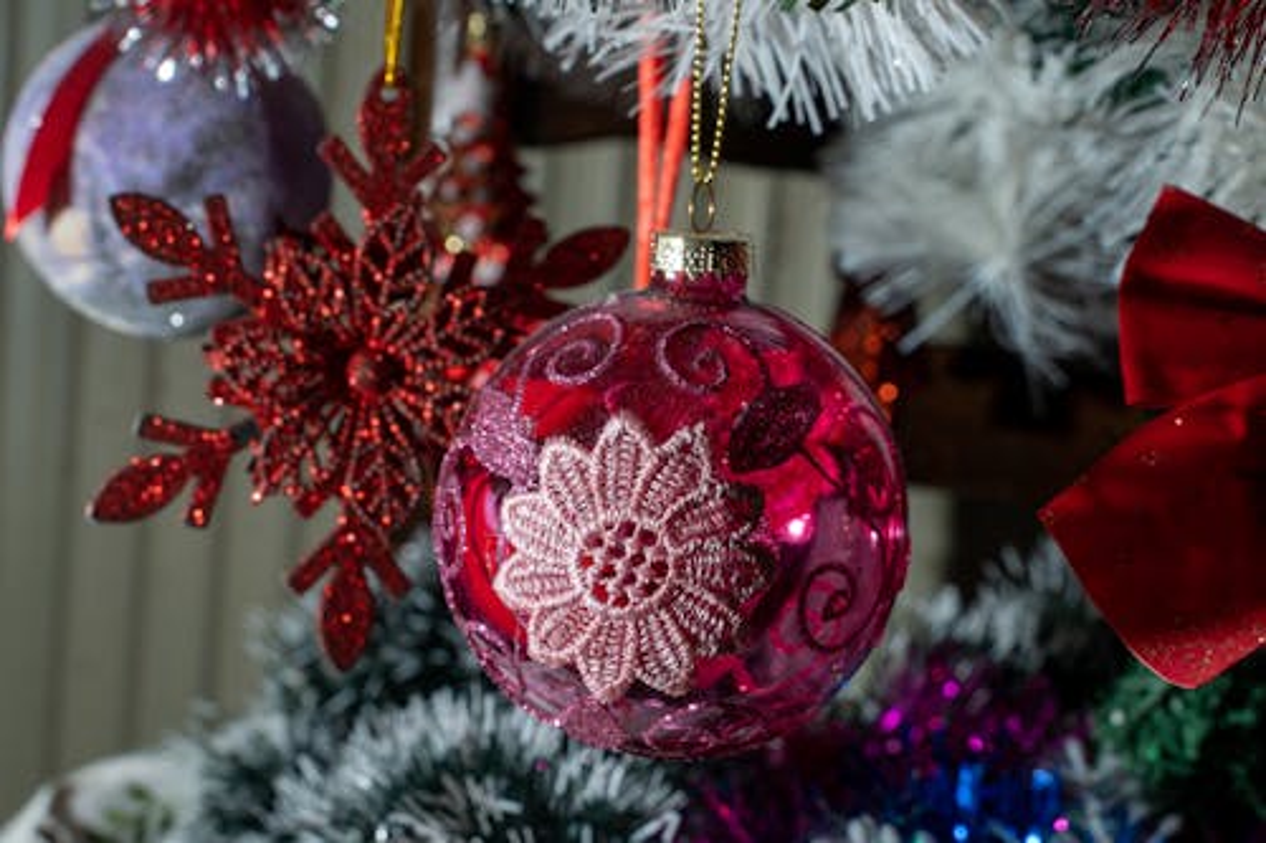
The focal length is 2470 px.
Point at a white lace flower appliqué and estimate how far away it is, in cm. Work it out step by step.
Pixel: (629, 558)
Endpoints: (616, 699), (631, 418)
Size in the image = √((631 - 616)² + (699 - 418)²) = 281 px
Actual size ≈ 4.5 cm
Depth = focal length · actual size / size in the image = 2470 · 4.5 / 281 = 39.6 cm
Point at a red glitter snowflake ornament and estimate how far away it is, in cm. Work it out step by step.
Pixel: (330, 363)
Endpoints: (330, 656), (381, 79)
Size in the image = √((381 - 330)² + (656 - 79)²) = 579 px
Actual size ≈ 11.2 cm
Depth = focal length · actual size / size in the image = 2470 · 11.2 / 579 = 47.8 cm
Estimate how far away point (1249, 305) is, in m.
0.41
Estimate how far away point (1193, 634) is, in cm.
40.0
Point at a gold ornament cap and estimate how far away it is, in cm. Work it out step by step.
Pixel: (702, 254)
Endpoints: (651, 251), (750, 256)
Size in the image = √((750 - 651)² + (256 - 251)²) = 99 px
Actual size ≈ 1.7 cm
Depth = focal length · actual size / size in the image = 2470 · 1.7 / 99 = 42.4 cm
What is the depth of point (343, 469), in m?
0.48
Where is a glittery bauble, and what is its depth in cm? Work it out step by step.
Pixel: (672, 515)
Endpoints: (641, 753), (717, 236)
Size in the image = √((717 - 641)² + (753 - 236)²) = 523 px
Actual size ≈ 8.5 cm
Depth = focal length · actual size / size in the image = 2470 · 8.5 / 523 = 40.1 cm
